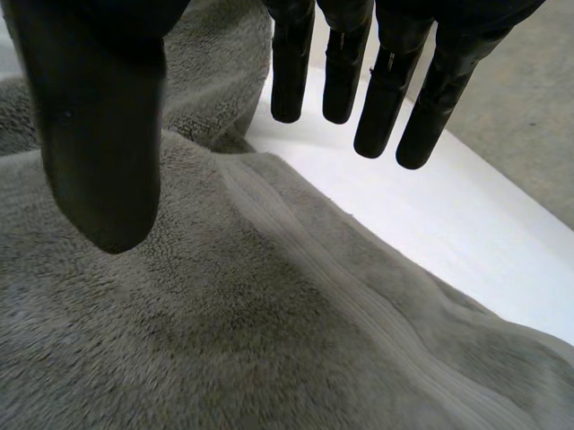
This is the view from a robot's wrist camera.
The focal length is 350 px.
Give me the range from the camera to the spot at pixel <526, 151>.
64.9 centimeters

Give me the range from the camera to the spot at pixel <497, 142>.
69.5 centimeters

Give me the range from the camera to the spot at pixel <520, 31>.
66.2 centimeters

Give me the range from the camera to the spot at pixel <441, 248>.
35.5 centimeters

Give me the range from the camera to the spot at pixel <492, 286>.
33.7 centimeters

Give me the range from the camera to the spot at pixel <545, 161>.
62.2 centimeters

